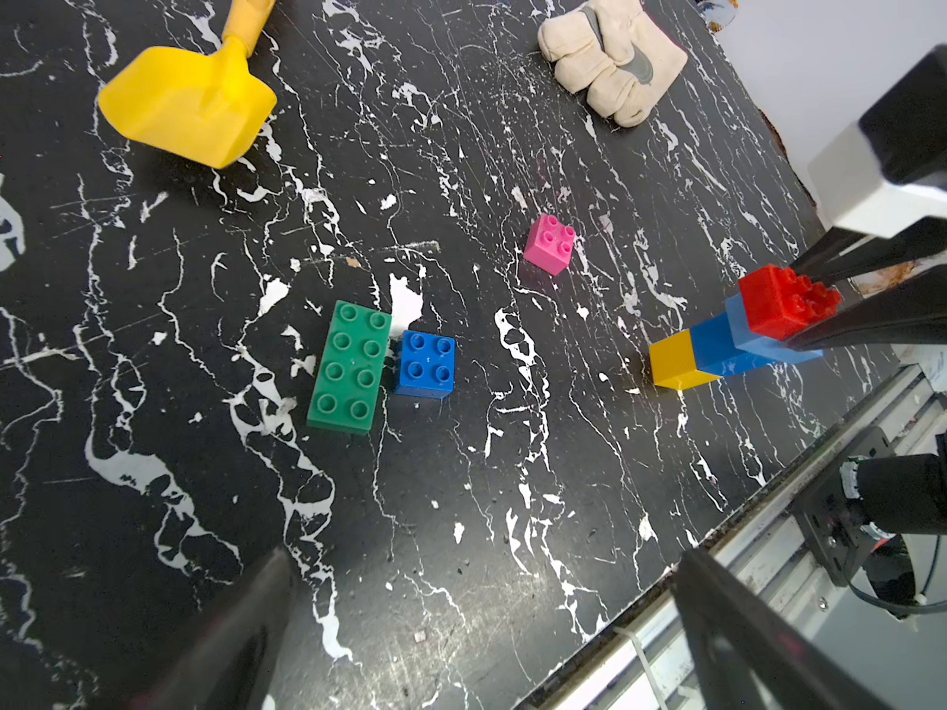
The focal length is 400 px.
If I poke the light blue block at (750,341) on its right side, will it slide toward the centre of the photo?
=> yes
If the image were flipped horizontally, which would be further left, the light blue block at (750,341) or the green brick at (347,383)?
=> the light blue block
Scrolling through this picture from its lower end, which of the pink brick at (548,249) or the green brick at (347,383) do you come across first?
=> the green brick
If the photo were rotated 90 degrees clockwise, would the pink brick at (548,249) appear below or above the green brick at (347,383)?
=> below
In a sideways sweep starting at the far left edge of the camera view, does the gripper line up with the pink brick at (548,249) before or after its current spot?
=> after
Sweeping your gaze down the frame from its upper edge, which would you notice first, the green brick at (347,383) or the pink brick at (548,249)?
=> the pink brick
